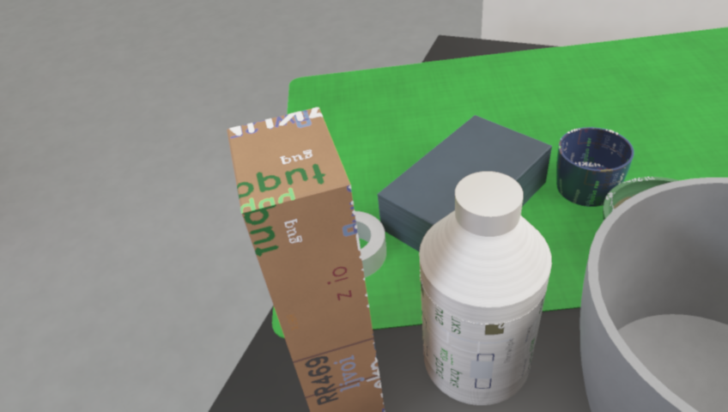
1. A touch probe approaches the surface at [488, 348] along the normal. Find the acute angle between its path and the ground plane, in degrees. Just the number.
0
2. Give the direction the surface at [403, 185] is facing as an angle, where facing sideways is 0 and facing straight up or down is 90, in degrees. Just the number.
90
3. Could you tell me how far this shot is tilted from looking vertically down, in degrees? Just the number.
47
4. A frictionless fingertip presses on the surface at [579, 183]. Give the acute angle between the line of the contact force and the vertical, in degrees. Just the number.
86
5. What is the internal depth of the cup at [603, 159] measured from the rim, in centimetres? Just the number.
3.2
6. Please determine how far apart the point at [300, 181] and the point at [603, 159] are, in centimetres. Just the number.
33.0
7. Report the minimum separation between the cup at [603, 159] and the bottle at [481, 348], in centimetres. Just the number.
12.2
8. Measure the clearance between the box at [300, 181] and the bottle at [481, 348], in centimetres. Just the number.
3.3
